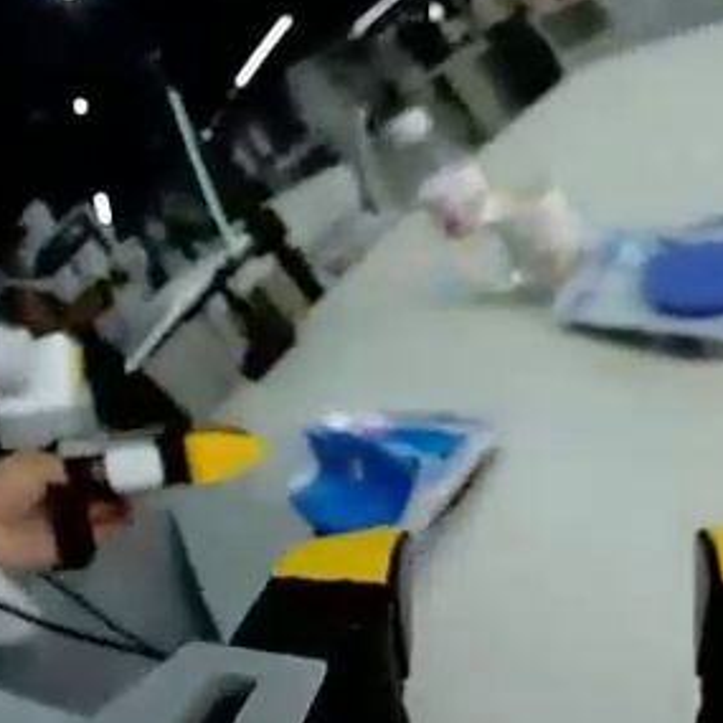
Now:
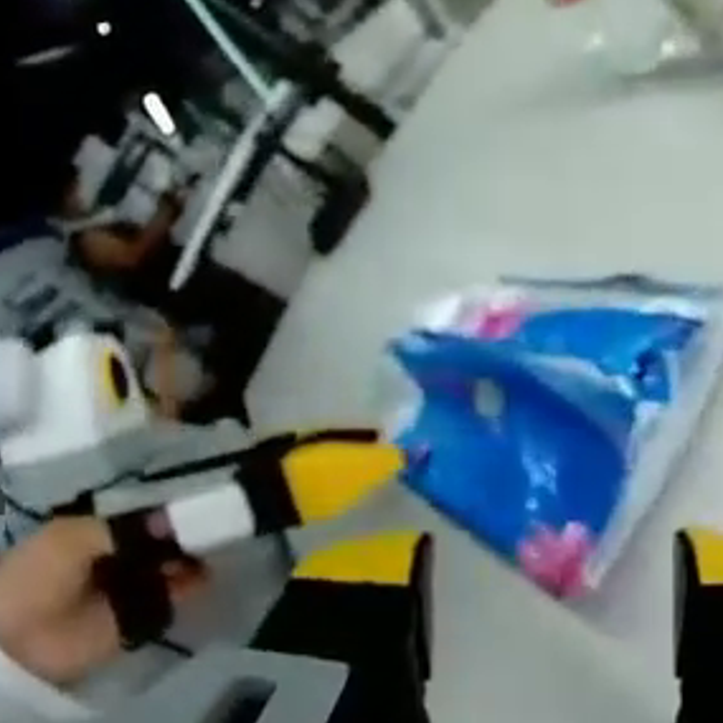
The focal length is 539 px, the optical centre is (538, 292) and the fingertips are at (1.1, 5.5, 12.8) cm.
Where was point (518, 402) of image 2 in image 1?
[374, 473]
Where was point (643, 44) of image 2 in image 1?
[494, 274]
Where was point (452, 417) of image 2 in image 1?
[334, 480]
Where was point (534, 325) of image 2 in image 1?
[392, 432]
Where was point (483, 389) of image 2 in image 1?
[355, 464]
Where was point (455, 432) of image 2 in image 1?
[334, 483]
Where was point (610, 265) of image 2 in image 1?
[440, 410]
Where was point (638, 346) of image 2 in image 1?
[443, 447]
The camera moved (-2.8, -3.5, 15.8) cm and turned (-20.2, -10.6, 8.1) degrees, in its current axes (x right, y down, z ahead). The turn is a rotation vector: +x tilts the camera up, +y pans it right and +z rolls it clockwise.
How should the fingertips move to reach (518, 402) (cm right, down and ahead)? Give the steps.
In image 1: (374, 473)
Lens distortion: too large to triangulate
Depth by eye ≈ 18.8 cm
Right of the camera = (x - centre x) × depth / focal length = (518 - 538) × 18.8 / 539 = -0.7 cm
Down from the camera = (y - centre y) × depth / focal length = (402 - 292) × 18.8 / 539 = 3.8 cm
From the fingertips = (right, down, depth) - fingertips = (-0.7, 3.8, 18.8) - (1.1, 5.5, 12.8) = (-1.8, -1.7, 6.0) cm
Is that point where the fingertips would close? no
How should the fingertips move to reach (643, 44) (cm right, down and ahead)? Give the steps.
In image 1: (494, 274)
Lens distortion: too large to triangulate
Depth by eye ≈ 28.7 cm
Right of the camera ≈ 6.1 cm
Down from the camera ≈ -14.5 cm
From the fingertips = (right, down, depth) - fingertips = (6.1, -14.5, 28.7) - (1.1, 5.5, 12.8) = (5.0, -20.0, 15.9) cm
Is that point where the fingertips would close? no
